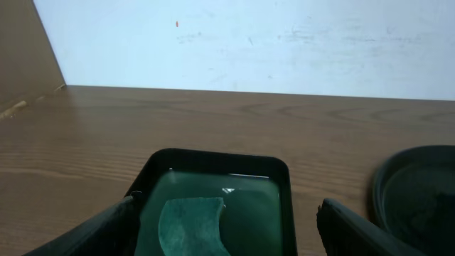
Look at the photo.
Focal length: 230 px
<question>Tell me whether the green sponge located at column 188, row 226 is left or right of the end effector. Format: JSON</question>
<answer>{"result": "left"}</answer>
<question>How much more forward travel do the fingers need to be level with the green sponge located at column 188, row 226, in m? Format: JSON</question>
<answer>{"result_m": 0.096}</answer>
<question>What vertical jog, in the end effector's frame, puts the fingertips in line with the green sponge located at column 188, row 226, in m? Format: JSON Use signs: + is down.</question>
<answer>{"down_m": 0.122}</answer>
